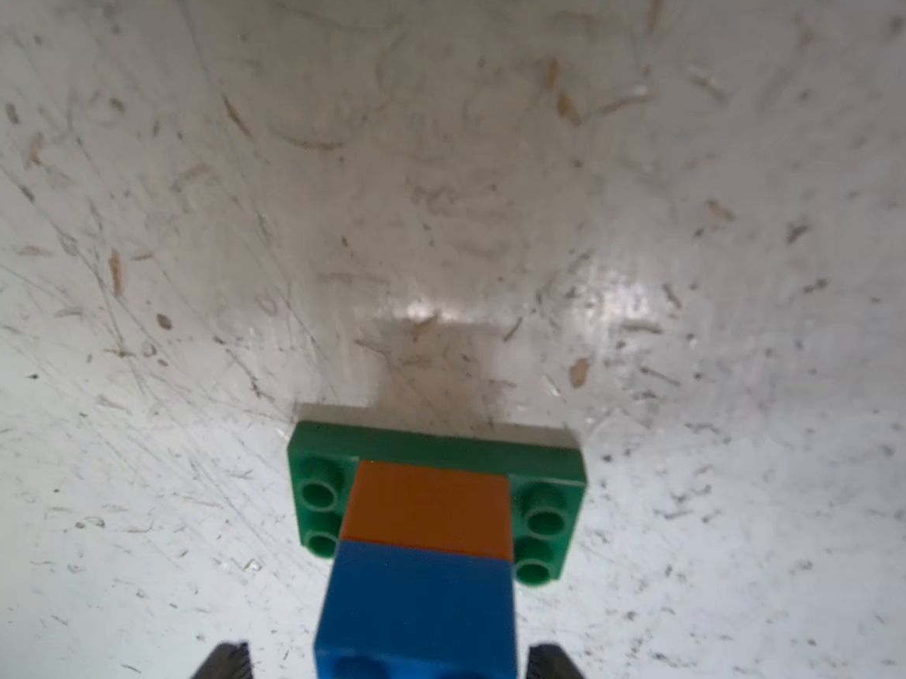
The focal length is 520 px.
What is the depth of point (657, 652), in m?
0.148
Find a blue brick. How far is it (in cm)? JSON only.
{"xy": [414, 645], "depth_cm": 7.9}
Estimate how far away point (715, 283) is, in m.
0.087
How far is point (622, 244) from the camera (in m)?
0.086
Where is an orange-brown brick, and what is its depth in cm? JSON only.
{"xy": [424, 508], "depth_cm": 9.9}
